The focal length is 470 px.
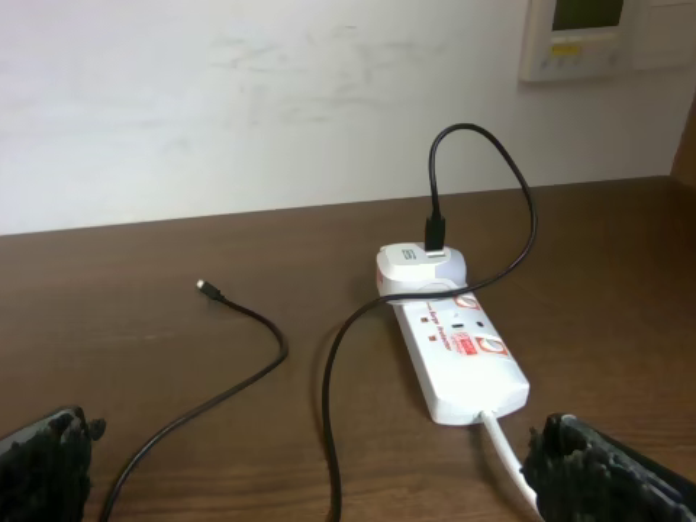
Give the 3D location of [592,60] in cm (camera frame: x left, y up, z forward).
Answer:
(-29.1, 24.0, 57.8)

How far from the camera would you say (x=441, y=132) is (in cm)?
60.1

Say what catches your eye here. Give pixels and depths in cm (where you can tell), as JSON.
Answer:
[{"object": "cable", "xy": [248, 382]}, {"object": "socket", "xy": [456, 353], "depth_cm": 32.9}]

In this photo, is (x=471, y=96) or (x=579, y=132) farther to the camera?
(x=579, y=132)

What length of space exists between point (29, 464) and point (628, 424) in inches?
13.22

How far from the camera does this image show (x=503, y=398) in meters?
0.302

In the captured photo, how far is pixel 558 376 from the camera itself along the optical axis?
0.345 m

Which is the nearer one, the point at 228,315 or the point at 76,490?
the point at 76,490

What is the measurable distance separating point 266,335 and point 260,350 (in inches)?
0.69

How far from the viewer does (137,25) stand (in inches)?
19.25

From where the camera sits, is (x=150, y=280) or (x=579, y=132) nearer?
(x=150, y=280)

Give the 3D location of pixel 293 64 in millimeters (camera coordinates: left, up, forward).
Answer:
(63, 225, 535)

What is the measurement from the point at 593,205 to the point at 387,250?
35.3cm

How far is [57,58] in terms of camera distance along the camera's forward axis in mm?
491

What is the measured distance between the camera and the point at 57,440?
0.261 ft

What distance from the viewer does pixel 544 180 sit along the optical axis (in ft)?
2.164

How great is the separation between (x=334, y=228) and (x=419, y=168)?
0.149 m

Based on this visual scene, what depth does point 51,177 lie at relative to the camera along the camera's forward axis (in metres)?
0.553
